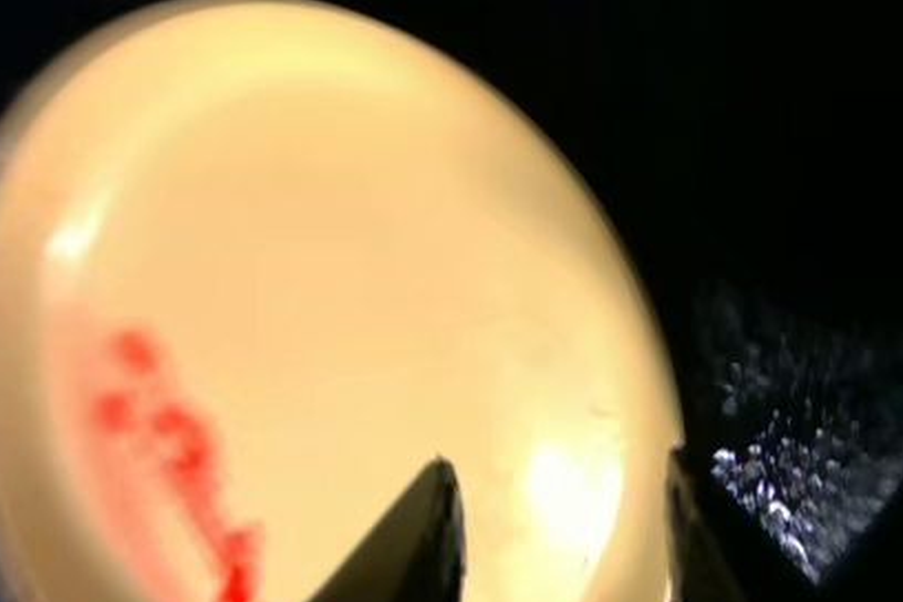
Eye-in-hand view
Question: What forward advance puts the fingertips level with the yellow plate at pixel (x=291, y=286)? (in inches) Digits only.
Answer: 3.1

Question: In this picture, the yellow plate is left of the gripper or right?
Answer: left

